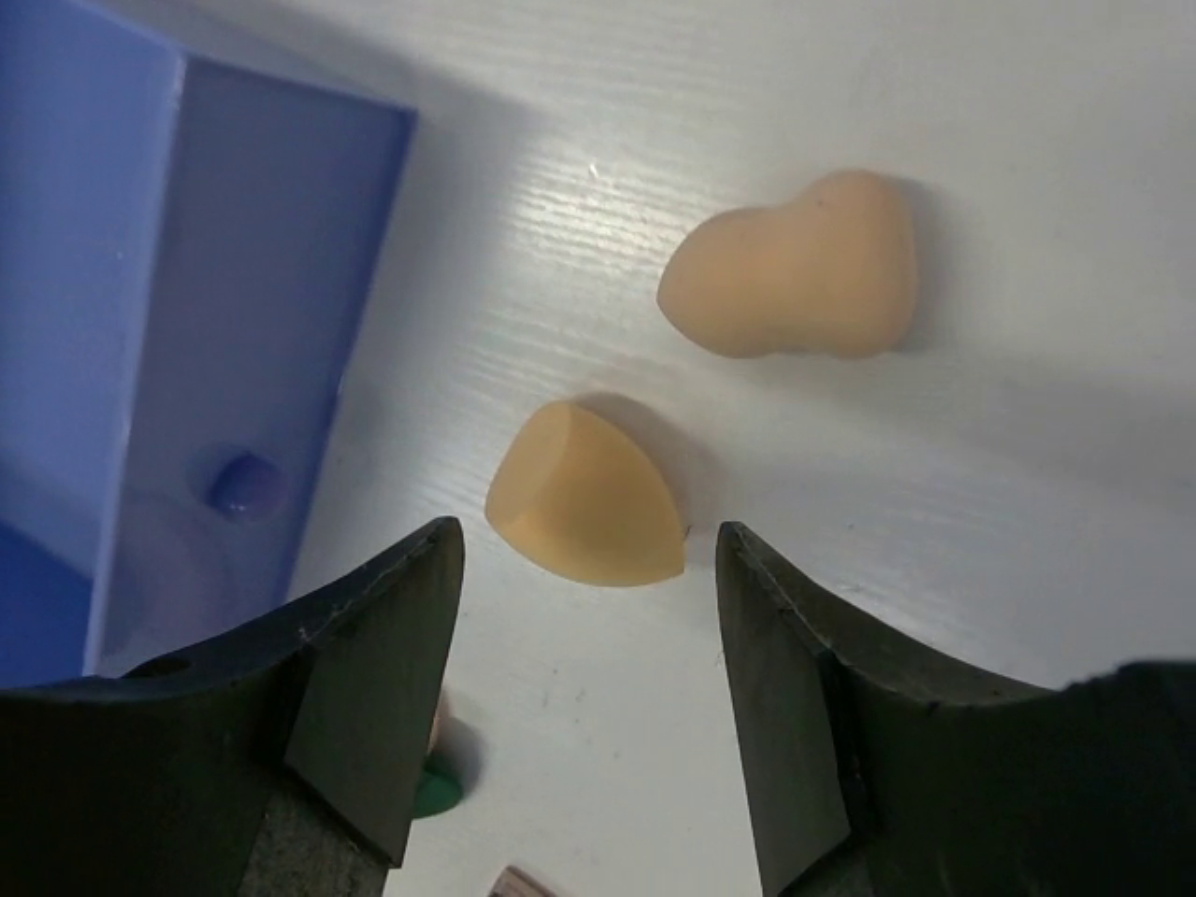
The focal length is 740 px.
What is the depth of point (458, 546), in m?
0.151
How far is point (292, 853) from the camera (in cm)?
7.5
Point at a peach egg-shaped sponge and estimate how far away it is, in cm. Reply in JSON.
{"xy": [580, 499], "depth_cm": 17.3}
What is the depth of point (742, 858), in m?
0.229
